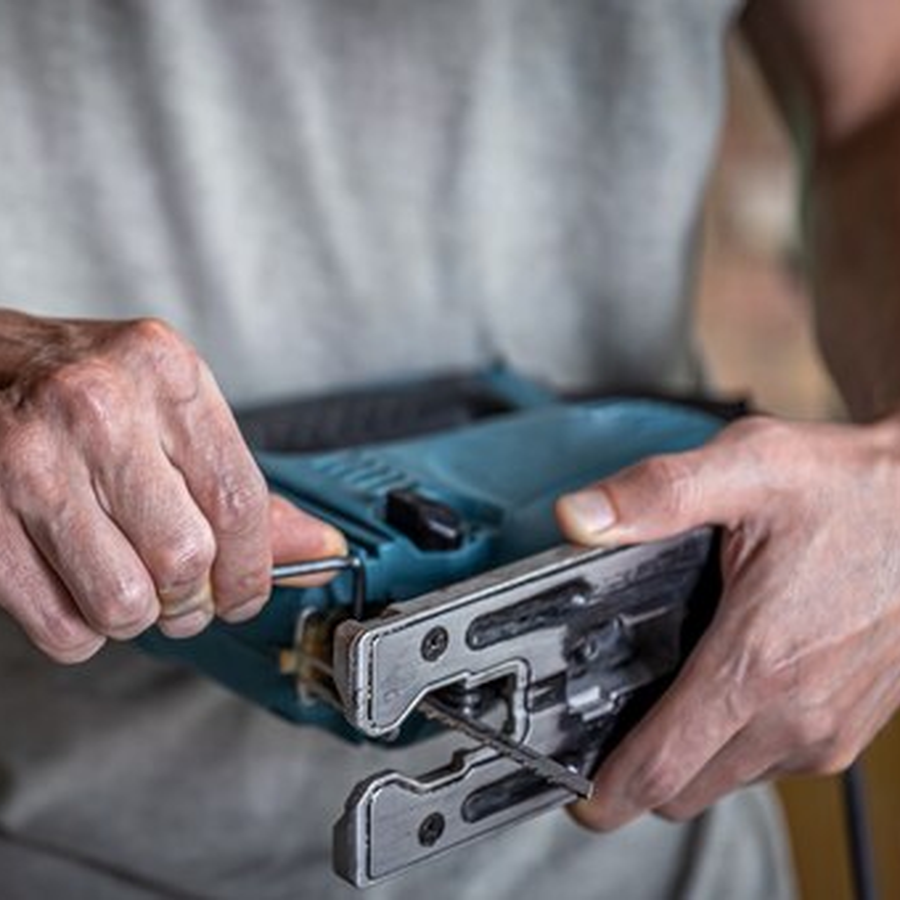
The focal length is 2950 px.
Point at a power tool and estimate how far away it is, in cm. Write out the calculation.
Location: (464, 602)
Edge pixels: (337, 872), (570, 401)
Size in pixels = √((570 - 337)² + (872 - 401)²) = 525 px
True size ≈ 15.5 cm
Depth = focal length · true size / size in pixels = 2950 · 15.5 / 525 = 87.1 cm
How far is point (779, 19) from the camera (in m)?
1.14
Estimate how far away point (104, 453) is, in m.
0.79
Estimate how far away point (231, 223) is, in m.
1.05
